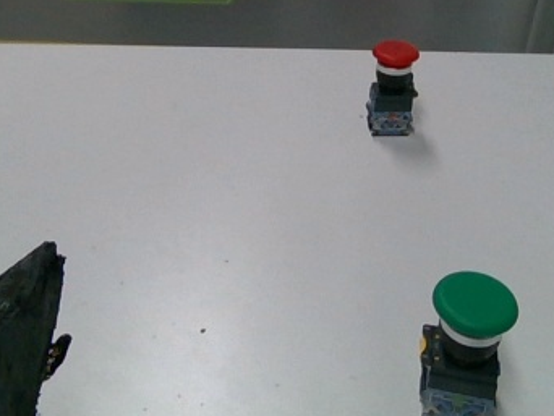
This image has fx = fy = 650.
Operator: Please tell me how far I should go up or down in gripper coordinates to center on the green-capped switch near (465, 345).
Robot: In the gripper's frame, the vertical correction needed to align with the green-capped switch near (465, 345) is 15.8 cm down.
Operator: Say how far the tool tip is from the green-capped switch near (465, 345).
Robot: The gap from the gripper tips to the green-capped switch near (465, 345) is around 21.2 cm.
